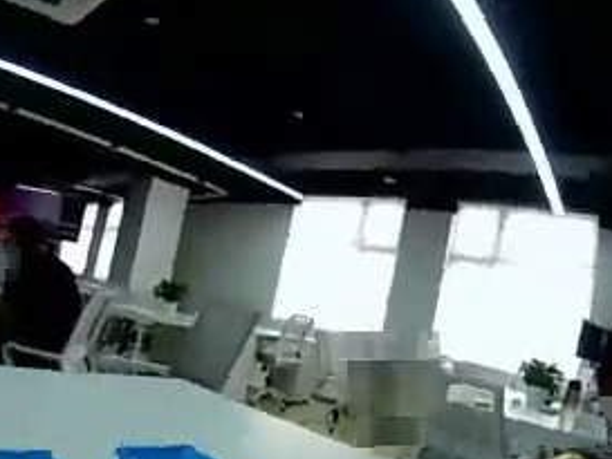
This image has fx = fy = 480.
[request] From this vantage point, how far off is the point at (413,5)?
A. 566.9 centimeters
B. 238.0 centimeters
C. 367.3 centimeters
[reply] B
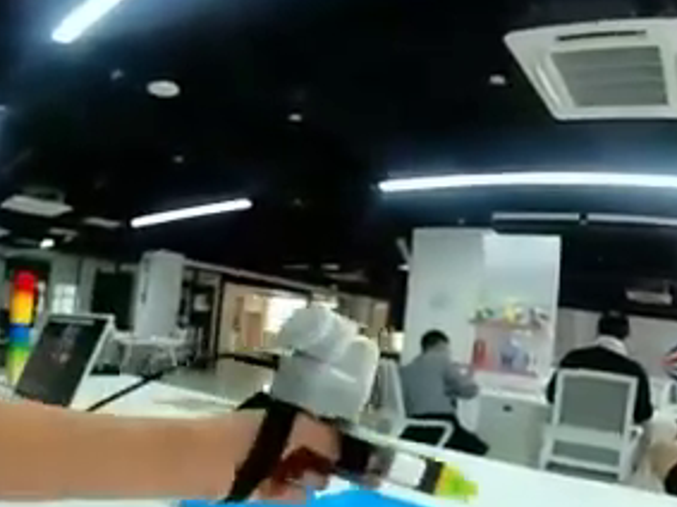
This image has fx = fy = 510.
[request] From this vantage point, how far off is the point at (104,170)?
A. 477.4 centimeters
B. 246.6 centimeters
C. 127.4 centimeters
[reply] A
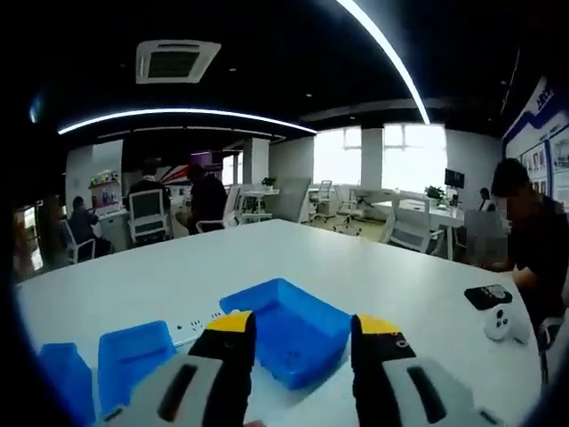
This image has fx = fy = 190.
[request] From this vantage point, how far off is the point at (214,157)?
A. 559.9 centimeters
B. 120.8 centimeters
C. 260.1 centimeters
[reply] C
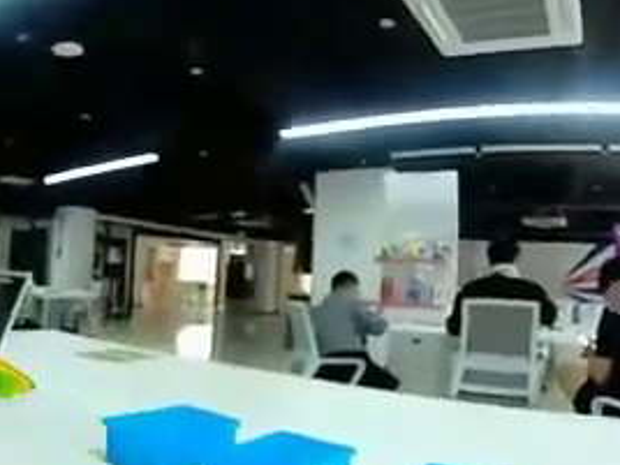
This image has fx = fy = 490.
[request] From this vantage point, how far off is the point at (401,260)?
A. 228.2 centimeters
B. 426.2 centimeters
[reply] B
